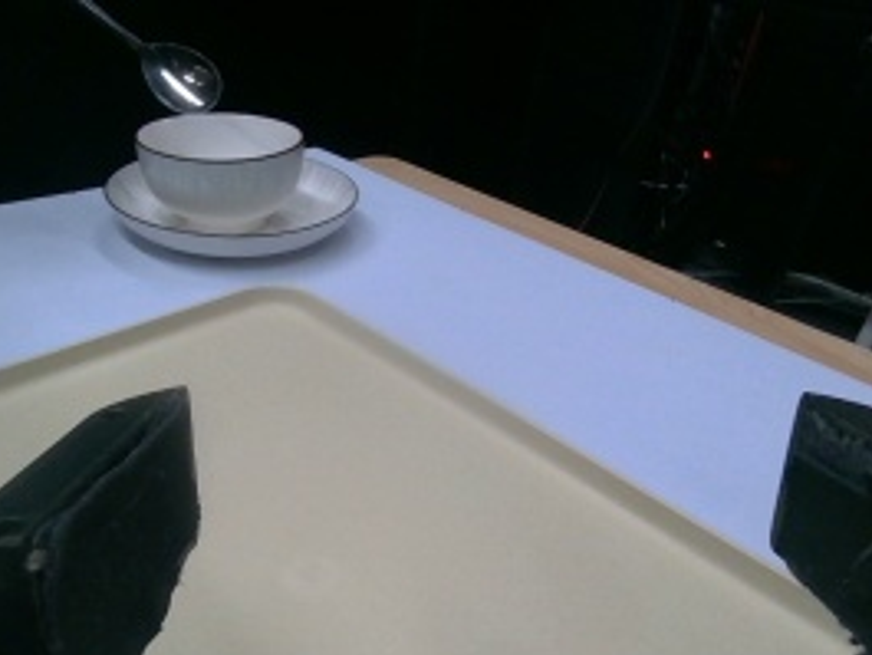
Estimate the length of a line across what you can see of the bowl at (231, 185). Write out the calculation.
Real span ≈ 10.2 cm
Edge pixels: (143, 171), (301, 171)
Span in pixels = 301 - 143 = 158 px
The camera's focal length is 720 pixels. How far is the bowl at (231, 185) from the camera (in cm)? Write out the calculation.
Depth = focal length * real span / span in pixels = 720 * 10.2 / 158 = 46.5 cm
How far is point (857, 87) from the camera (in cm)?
163.5
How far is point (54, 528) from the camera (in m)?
0.06
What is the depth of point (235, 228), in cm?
48.9
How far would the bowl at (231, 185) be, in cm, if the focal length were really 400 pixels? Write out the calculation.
Depth = focal length * real span / span in pixels = 400 * 10.2 / 158 = 25.8 cm
